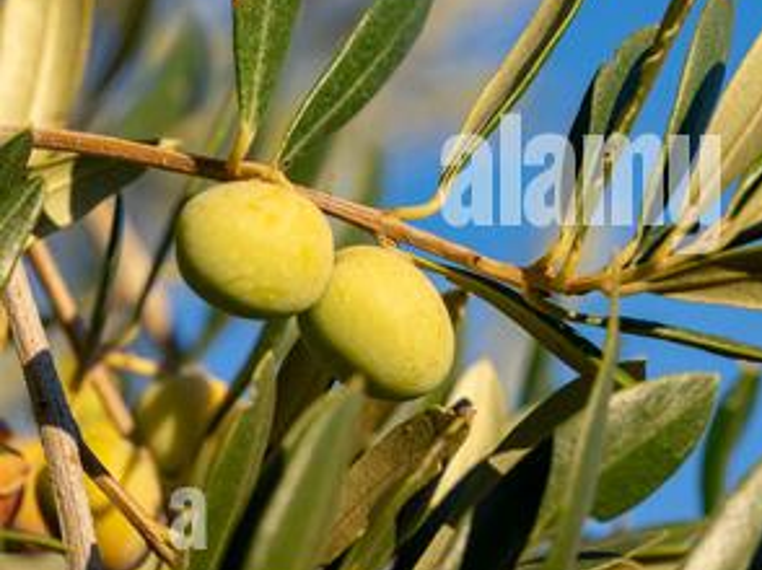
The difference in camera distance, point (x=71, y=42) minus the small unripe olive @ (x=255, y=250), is 12.3 cm.
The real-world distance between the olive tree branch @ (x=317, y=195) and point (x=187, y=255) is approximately 2.0 cm.
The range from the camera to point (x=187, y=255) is 37.2 cm.
